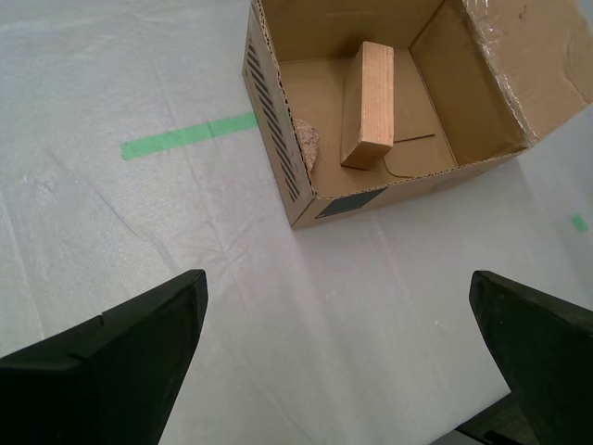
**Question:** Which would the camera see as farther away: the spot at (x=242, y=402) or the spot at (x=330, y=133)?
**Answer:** My answer is the spot at (x=330, y=133).

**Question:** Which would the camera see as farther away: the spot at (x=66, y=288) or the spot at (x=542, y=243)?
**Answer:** My answer is the spot at (x=542, y=243).

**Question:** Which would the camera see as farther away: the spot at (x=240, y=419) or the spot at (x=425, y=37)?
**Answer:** My answer is the spot at (x=425, y=37).

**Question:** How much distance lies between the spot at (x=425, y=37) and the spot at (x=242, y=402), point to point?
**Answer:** Just about 460 mm.

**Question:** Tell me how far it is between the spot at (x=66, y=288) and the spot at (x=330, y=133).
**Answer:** It's about 309 mm.

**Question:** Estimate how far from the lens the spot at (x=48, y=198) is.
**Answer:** Maybe 338 mm.

